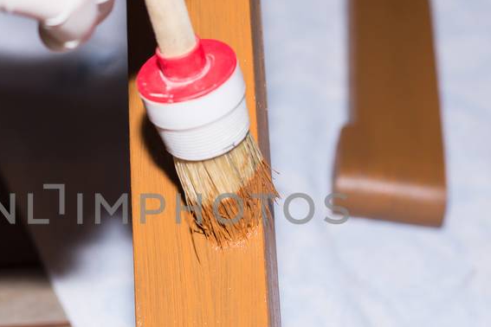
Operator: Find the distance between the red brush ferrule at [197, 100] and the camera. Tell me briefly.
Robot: Maybe 56 cm.
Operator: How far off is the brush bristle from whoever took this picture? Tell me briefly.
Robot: It's about 58 cm away.
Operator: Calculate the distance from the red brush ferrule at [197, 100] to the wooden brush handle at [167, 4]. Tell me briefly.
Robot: Close to 4 cm.
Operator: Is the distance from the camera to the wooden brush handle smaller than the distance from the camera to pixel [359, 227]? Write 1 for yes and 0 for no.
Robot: 1
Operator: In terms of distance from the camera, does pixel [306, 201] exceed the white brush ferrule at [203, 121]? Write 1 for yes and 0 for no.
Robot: 1
